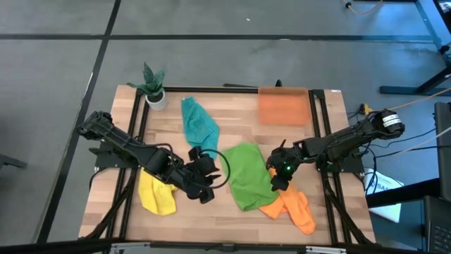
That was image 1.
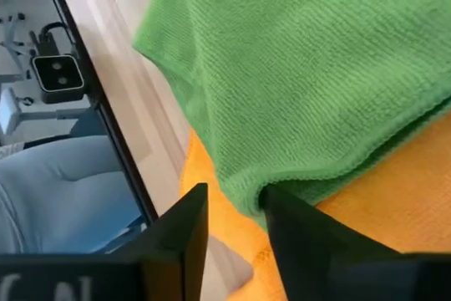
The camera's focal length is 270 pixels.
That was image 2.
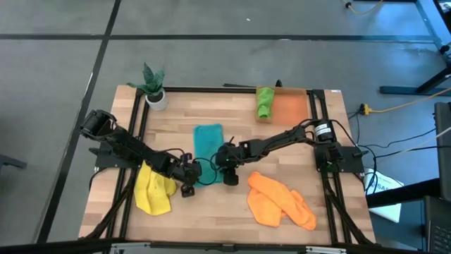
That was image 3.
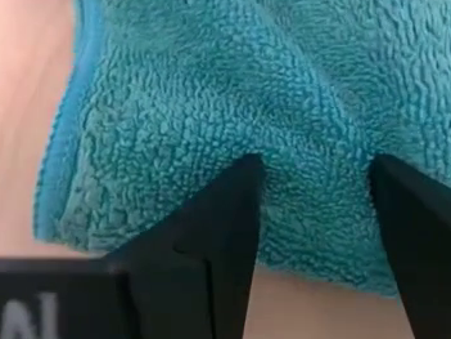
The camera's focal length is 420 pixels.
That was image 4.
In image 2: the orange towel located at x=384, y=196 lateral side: Right.
